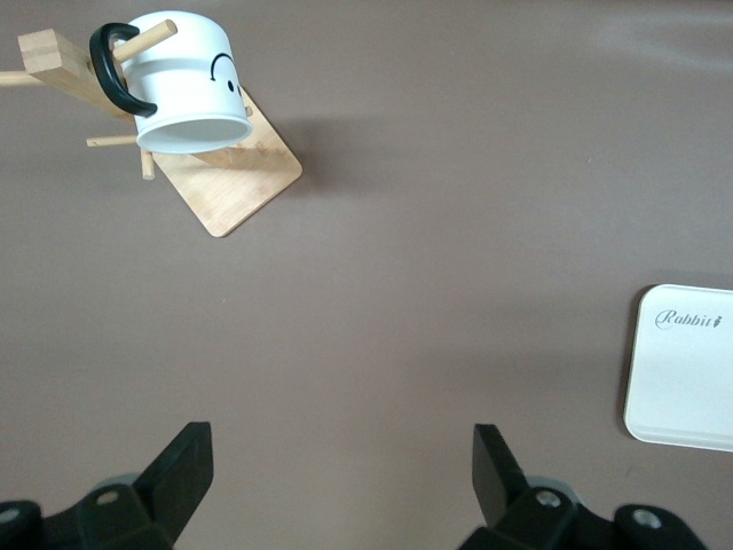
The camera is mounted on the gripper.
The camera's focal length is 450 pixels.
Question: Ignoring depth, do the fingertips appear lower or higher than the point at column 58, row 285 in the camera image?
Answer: lower

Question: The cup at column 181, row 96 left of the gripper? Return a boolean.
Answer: true

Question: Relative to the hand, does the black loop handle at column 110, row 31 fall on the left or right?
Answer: left

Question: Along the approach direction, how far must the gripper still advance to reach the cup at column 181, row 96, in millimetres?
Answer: 180 millimetres

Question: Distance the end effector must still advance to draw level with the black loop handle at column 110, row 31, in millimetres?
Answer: 157 millimetres

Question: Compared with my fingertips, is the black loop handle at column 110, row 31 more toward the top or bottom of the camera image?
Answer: top

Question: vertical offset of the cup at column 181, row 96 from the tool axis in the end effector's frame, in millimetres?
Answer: up 183 millimetres

